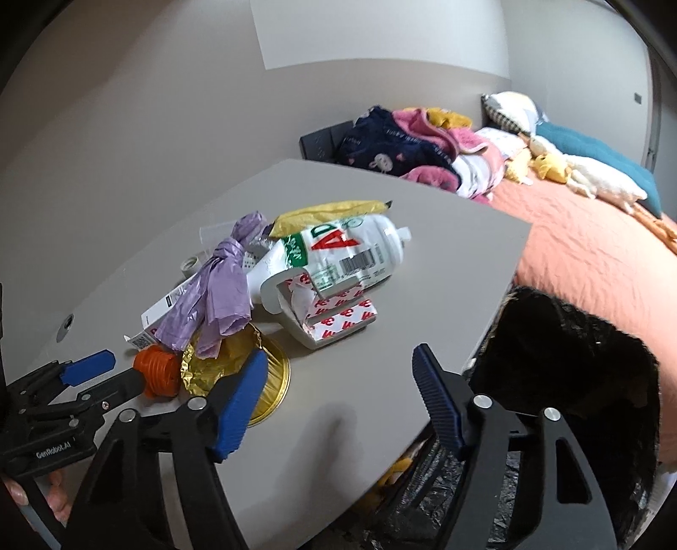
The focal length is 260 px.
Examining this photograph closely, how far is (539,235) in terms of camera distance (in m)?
0.633

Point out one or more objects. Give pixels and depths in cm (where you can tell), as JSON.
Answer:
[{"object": "orange stopper", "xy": [159, 375], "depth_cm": 15.1}, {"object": "yellow wrapper", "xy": [334, 210], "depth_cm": 29.0}, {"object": "gold cup", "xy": [271, 382]}, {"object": "orange cover", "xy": [593, 262]}, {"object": "black trash bag", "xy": [550, 381], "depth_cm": 31.1}]

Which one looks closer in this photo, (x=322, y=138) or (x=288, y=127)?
(x=288, y=127)

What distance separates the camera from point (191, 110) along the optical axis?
0.332 metres

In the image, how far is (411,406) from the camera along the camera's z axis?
0.148 m

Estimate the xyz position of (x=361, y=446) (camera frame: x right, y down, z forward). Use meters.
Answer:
(0.013, 0.099, 0.135)

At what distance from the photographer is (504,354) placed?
352mm

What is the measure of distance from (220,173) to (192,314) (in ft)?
1.203

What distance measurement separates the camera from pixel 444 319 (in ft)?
0.618

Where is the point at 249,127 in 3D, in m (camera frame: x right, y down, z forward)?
(-0.181, -0.316, 0.431)

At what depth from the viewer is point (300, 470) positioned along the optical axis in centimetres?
12.9

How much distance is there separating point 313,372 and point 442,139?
538 millimetres

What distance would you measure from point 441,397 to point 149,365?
7.59 inches

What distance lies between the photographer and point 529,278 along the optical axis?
56.0cm

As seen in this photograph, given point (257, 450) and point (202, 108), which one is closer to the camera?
point (257, 450)

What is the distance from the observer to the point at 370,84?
0.575m

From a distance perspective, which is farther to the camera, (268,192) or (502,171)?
(502,171)

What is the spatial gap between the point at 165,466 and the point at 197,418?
5.78 inches
